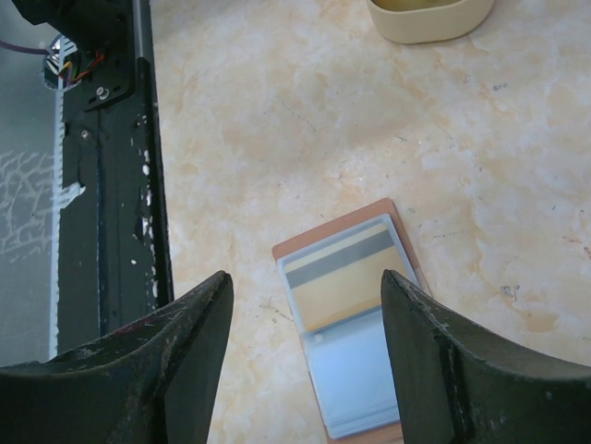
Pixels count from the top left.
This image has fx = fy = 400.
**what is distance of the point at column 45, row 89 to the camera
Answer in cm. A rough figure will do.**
51 centimetres

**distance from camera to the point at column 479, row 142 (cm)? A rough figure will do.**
29 centimetres

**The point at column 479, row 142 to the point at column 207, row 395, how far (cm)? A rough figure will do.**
26 centimetres

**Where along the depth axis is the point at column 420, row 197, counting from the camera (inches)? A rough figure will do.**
12 inches

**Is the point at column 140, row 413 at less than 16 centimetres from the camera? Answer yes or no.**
Yes

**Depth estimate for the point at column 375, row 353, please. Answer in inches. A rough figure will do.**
11 inches

